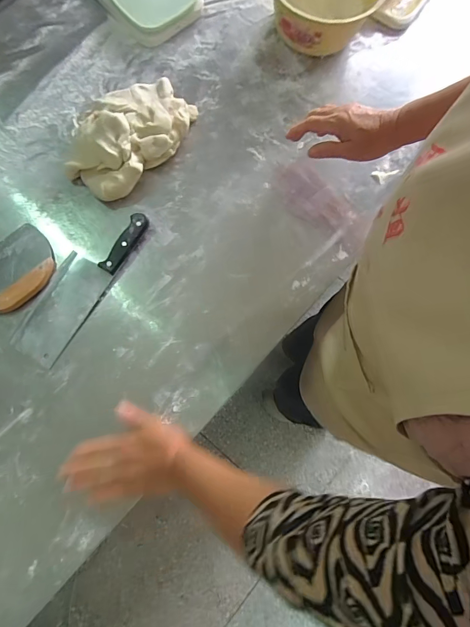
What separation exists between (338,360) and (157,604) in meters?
1.10

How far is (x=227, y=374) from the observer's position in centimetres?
55.4

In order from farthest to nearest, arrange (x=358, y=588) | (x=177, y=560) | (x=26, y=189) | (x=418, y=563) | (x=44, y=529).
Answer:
1. (x=177, y=560)
2. (x=26, y=189)
3. (x=44, y=529)
4. (x=358, y=588)
5. (x=418, y=563)

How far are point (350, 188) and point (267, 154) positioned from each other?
0.508 ft

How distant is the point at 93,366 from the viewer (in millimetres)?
543

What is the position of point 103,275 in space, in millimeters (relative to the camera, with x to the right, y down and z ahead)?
(-210, -59, 564)

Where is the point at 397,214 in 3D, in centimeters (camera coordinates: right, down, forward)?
(11.2, -6.9, 25.7)

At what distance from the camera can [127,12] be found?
0.65 meters

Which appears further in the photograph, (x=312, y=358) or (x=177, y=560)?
(x=177, y=560)

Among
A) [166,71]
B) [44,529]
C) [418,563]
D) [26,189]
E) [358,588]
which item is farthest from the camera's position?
[166,71]

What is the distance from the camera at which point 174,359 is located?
21.84 inches

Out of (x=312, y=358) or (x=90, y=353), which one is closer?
(x=90, y=353)

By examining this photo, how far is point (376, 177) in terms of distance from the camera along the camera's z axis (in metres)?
0.64

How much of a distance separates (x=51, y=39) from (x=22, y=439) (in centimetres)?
69.9

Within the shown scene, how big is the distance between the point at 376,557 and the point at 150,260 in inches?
19.04

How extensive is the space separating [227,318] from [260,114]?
0.37m

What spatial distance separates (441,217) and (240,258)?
0.41 metres

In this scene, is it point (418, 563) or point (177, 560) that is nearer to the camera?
point (418, 563)

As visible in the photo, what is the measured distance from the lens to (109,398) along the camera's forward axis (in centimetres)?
53.1

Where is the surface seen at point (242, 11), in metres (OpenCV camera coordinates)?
(0.014, -0.573, 0.690)

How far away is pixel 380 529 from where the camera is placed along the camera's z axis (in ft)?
0.75

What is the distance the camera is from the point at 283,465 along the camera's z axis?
122.2 centimetres

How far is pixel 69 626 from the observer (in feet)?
3.58
